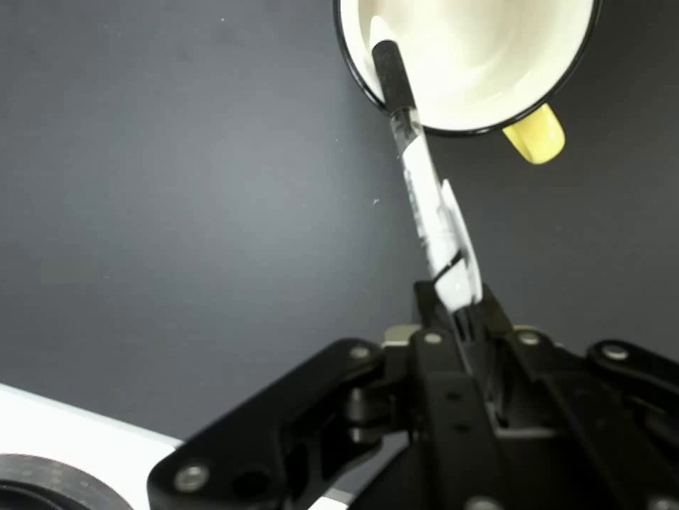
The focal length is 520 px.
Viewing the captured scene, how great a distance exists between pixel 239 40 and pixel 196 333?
7.33 inches

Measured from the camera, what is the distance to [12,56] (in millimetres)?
287

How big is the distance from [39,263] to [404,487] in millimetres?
323

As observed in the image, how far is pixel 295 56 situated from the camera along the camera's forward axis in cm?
27.8

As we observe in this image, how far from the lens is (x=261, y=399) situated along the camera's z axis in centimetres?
10.3

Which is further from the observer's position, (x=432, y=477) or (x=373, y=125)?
(x=373, y=125)

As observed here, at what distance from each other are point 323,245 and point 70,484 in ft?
0.956

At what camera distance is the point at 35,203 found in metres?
0.319

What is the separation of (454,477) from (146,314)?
307 mm

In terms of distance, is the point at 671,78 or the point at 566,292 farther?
the point at 566,292

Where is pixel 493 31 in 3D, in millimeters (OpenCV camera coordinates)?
(78, -112, 259)

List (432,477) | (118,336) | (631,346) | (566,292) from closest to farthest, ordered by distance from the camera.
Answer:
(432,477), (631,346), (566,292), (118,336)

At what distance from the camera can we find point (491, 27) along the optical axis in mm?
259

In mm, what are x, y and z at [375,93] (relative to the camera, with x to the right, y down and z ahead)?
(14, -61, 197)

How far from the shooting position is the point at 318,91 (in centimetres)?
28.4

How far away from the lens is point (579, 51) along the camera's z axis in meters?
0.189

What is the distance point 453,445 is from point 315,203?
237 millimetres

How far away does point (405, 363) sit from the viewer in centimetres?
12.5

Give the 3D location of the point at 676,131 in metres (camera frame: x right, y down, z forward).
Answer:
(0.187, -0.069, 0.282)

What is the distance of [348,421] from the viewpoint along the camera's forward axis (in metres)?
0.120

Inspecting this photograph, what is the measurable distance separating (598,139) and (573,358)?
0.209 metres

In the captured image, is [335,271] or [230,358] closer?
[335,271]

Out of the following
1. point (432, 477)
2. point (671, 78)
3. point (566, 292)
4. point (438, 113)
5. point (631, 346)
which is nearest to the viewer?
point (432, 477)
